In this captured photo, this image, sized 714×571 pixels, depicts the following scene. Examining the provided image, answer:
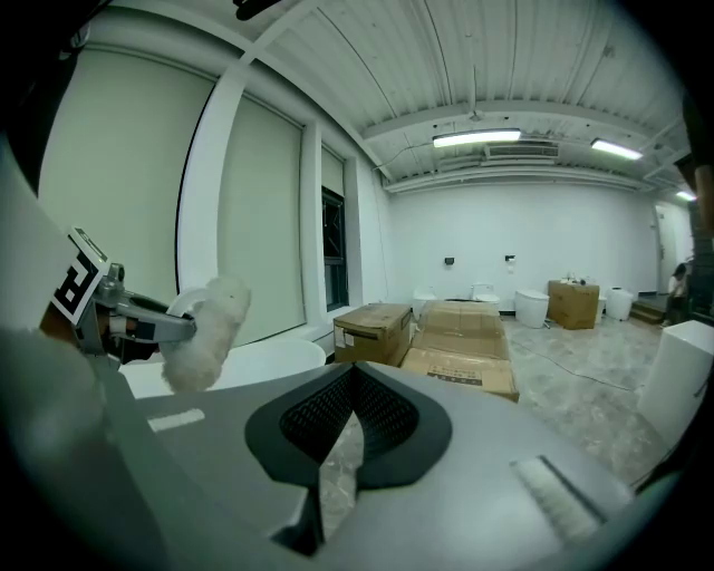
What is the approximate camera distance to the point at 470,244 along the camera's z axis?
262.4cm

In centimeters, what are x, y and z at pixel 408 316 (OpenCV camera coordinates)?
(53.4, 32.7, 161.2)

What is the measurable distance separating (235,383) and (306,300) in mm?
921

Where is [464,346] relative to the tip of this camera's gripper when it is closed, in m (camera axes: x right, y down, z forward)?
(0.626, 0.303, 0.718)

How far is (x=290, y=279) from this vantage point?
143.1 cm

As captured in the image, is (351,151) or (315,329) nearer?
(315,329)

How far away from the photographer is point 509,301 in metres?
2.345

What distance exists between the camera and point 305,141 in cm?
141.1

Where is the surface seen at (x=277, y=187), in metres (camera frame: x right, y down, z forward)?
(-0.666, -0.820, 1.270)

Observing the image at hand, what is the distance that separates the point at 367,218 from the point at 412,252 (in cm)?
129.9

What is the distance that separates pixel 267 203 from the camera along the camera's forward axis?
1206 millimetres

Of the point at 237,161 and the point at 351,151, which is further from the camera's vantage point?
the point at 351,151

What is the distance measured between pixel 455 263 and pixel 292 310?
2784mm

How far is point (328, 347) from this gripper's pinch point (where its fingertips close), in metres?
1.585

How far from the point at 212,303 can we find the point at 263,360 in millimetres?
892

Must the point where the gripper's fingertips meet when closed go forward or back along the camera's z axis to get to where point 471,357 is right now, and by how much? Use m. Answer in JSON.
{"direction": "forward", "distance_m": 0.641}

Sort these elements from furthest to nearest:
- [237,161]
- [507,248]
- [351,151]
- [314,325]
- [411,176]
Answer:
[411,176]
[507,248]
[351,151]
[314,325]
[237,161]

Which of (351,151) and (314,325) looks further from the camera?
(351,151)

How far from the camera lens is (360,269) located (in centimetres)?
214.2

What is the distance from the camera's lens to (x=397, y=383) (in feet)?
0.260

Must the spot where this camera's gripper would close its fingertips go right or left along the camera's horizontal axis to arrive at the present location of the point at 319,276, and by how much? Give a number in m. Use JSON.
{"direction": "left", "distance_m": 0.304}

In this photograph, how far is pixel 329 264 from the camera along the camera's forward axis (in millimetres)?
2126

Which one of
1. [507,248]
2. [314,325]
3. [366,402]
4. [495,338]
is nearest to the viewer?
[366,402]

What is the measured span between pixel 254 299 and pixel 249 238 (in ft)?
1.487

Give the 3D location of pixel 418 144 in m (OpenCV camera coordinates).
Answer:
(0.964, -2.090, 2.035)

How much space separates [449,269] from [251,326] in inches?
120.98

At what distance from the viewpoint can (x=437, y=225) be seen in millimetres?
2864
